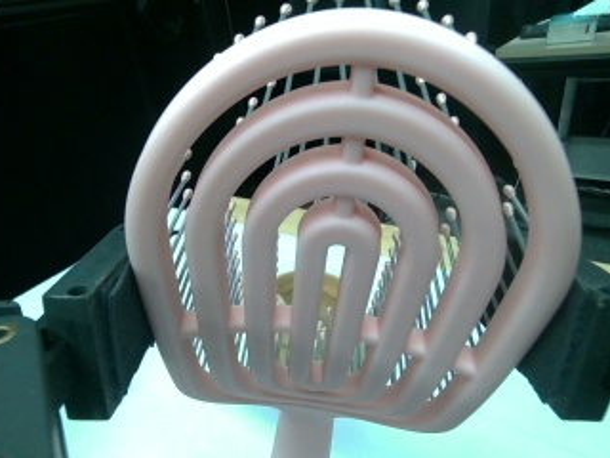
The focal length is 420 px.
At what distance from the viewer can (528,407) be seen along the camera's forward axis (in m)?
0.287

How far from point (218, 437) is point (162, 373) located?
0.091 m

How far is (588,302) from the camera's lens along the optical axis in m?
0.070

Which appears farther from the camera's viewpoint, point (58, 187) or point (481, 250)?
point (58, 187)

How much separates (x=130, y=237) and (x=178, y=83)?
1.546 m

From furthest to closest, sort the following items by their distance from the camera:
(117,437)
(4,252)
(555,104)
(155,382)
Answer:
(555,104), (4,252), (155,382), (117,437)

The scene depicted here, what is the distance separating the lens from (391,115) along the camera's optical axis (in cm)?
6.3

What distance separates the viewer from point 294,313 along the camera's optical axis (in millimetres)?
81

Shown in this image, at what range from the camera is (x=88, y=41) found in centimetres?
116.1

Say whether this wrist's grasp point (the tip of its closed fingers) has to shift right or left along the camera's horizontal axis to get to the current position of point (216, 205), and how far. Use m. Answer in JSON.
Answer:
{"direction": "left", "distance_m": 0.019}

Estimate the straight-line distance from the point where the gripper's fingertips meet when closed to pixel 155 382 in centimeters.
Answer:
29.7

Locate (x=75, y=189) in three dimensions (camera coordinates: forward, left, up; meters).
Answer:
(1.197, 0.684, 0.116)

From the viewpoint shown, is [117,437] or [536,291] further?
[117,437]

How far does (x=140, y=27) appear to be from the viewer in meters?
1.304

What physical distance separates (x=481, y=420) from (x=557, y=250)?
0.259m

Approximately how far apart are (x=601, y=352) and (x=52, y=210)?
52.06 inches

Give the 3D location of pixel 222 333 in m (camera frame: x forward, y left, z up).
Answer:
(0.085, 0.017, -0.021)

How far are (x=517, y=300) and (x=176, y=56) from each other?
1.576 metres

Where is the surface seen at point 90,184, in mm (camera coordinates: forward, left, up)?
(1240, 660, 138)

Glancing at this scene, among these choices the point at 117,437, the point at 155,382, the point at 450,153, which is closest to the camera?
the point at 450,153

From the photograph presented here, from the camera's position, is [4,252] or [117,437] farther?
[4,252]

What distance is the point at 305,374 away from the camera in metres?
0.089

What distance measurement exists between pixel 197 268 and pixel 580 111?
169.8cm

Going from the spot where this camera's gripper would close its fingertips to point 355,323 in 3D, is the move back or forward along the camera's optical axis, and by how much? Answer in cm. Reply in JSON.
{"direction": "back", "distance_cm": 3.2}

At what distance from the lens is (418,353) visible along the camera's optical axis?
0.083 m

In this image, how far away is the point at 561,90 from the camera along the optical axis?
4.618ft

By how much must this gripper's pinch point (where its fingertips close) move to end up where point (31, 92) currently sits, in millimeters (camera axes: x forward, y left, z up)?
(930, 719, 363)
